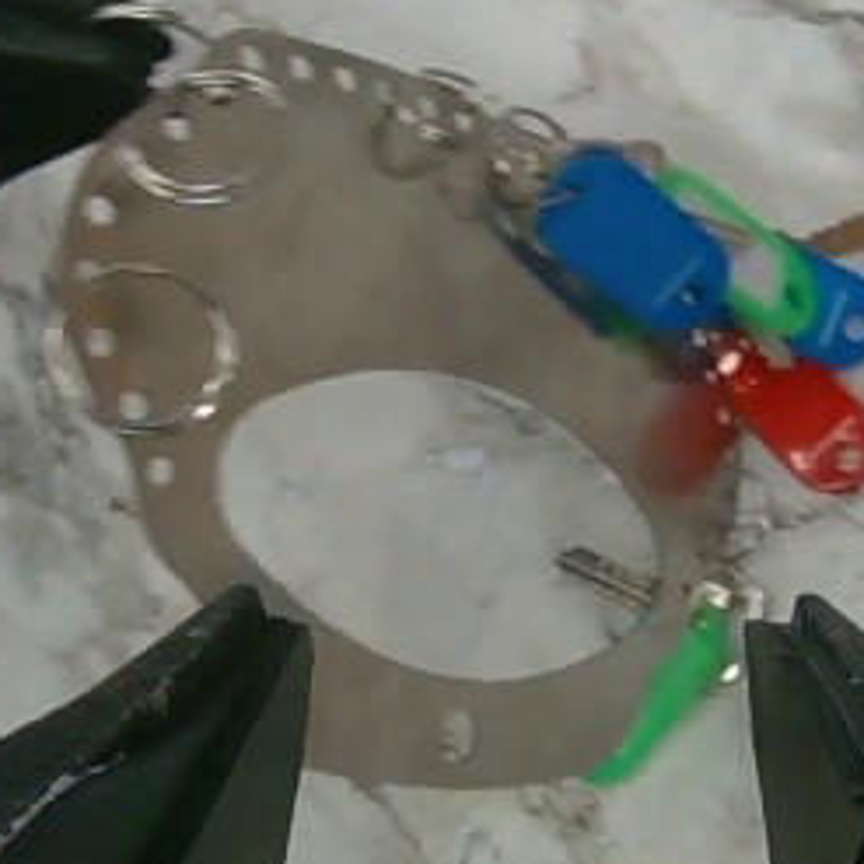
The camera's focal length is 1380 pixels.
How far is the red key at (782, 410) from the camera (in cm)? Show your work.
True span ≈ 2.0 cm
Edges: (758, 435), (825, 368)
Span in the image = √((825 − 758)² + (435 − 368)²) = 95 px
Depth = focal length × true span / span in the image = 1380 × 2.0 / 95 = 29.1 cm
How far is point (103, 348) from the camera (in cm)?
18.3
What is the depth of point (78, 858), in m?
0.09
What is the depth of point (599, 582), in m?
0.32
